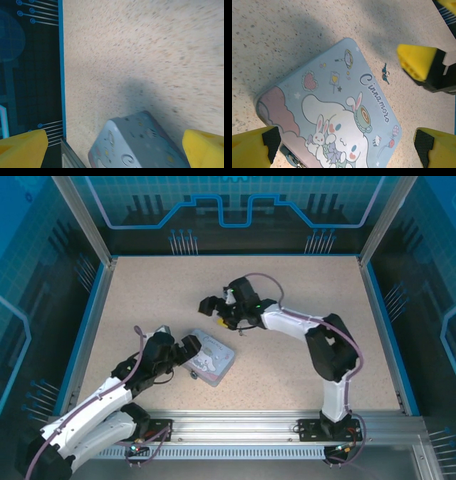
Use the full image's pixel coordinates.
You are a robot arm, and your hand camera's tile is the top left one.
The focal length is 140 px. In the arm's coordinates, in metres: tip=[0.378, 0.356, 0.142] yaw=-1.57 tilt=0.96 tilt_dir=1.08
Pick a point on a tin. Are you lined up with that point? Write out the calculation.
Tin: at (140, 143)
Going straight down, the gripper lands at: (194, 108)
Error right in the image ≈ -0.041 m
Error up in the image ≈ -0.045 m
Image right, in the arm's axes = (cos(yaw), sin(yaw)) = (cos(-1.57), sin(-1.57)) = (0.001, -1.000)
Image up, in the arm's axes = (-sin(yaw), cos(yaw)) = (1.000, 0.001)
Move = error right × image right + error up × image up = -0.041 × (0.001, -1.000) + (-0.045) × (1.000, 0.001) = (-0.045, 0.041) m
New position = tip + move = (0.378, 0.356) + (-0.045, 0.041) = (0.333, 0.397) m
Length of the move = √((-0.045)² + 0.041²) = 0.061 m
Lined up (within 0.02 m)? 0.061 ≥ 0.02, so no
